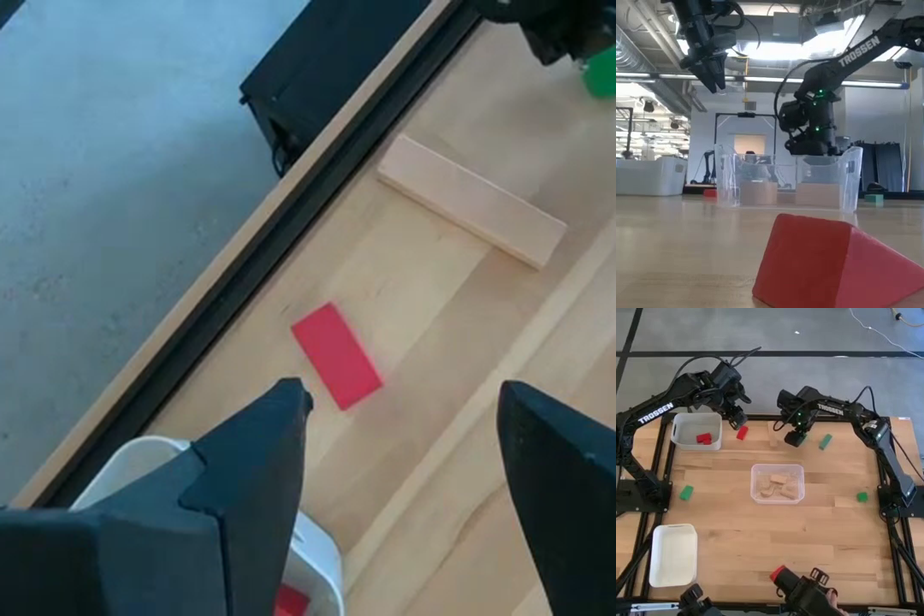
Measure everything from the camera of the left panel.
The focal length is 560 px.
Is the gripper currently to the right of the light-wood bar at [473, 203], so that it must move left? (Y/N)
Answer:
N
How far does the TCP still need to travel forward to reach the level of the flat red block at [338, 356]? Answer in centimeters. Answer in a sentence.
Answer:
Ignoring sideways offset, the flat red block at [338, 356] is ahead of the fingertips along the gripper's axis by 21.3 centimeters.
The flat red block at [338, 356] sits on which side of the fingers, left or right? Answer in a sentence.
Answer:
To bring the tool in line with the flat red block at [338, 356], nudge it left.
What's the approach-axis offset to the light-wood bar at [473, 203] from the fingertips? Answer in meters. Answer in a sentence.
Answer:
The light-wood bar at [473, 203] lies ahead of the gripper tips, along the gripper axis, by 0.254 meters.
